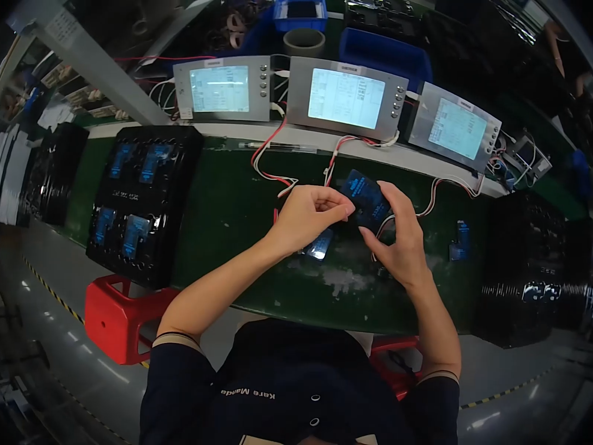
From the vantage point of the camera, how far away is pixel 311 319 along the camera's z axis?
354 millimetres

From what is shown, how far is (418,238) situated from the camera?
256mm

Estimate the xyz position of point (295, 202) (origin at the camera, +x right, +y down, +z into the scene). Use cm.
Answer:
(-0.2, -2.3, 26.8)

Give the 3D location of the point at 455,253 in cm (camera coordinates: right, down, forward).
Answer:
(30.0, 5.8, 34.9)

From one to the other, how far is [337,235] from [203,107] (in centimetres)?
34.0

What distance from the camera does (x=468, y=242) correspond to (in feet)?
1.144

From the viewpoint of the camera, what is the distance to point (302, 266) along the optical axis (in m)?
0.364

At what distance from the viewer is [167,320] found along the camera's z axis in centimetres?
27.3

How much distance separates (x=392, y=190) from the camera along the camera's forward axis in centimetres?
25.8

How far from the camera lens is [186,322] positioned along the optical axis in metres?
0.264

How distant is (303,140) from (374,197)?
19.4 centimetres

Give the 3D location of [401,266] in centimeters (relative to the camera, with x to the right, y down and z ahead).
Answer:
(13.5, 5.6, 26.7)

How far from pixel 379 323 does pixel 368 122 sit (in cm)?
34.3

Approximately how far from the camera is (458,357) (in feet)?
0.886

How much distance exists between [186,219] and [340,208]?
27.4 cm

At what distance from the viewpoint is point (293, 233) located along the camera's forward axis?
0.260 m
